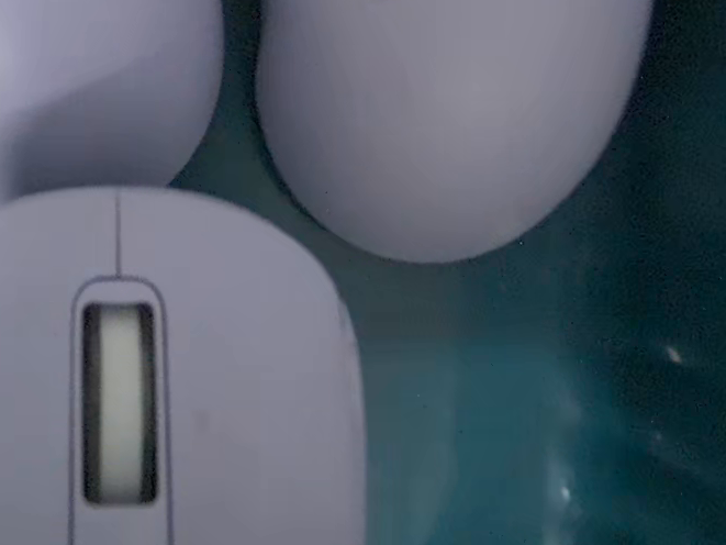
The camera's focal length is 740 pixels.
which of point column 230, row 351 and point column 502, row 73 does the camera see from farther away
point column 502, row 73
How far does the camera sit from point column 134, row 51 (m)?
approximately 0.095 m
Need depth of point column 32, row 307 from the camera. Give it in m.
approximately 0.068 m
